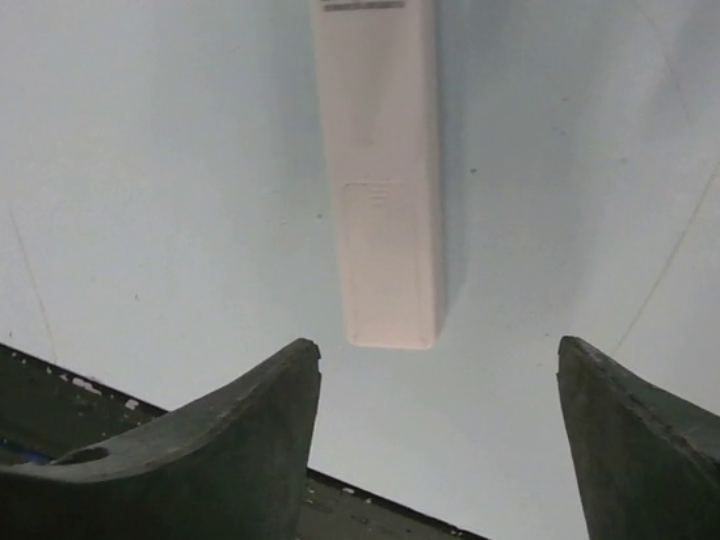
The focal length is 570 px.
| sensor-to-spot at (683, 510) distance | 6.7 centimeters |
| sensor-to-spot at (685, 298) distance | 18.8 centimeters |
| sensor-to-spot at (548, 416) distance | 22.1 centimeters |
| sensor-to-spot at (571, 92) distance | 17.8 centimeters |
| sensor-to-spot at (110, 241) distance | 25.8 centimeters |
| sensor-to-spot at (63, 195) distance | 25.7 centimeters |
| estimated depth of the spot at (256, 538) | 10.1 centimeters |
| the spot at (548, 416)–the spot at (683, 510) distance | 16.1 centimeters |
